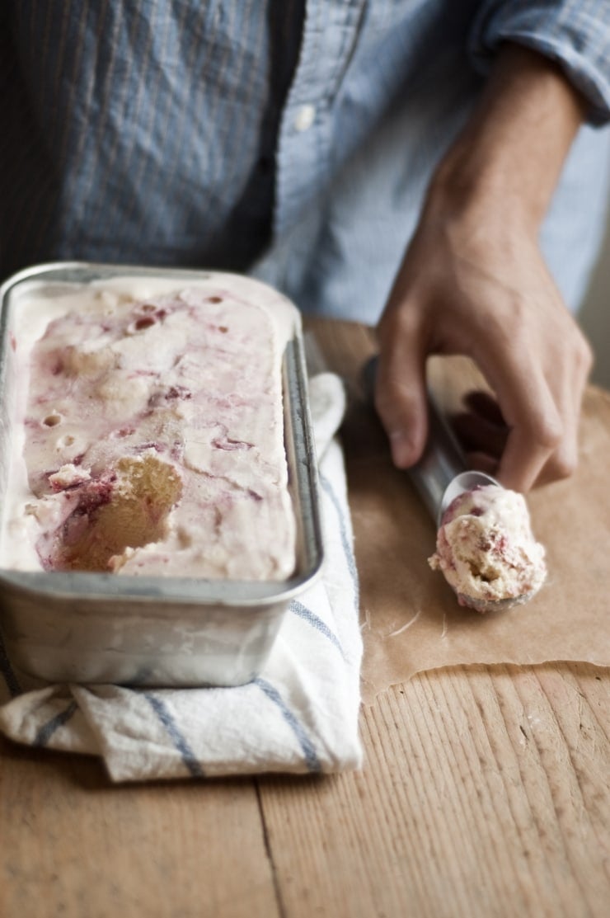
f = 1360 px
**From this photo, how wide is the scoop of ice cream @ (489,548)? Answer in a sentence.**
It's about 4.9 centimeters across.

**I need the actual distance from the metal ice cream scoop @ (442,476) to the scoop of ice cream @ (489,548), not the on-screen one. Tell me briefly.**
About 6.8 centimeters.

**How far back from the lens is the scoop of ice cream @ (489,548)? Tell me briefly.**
Around 57.7 centimeters.

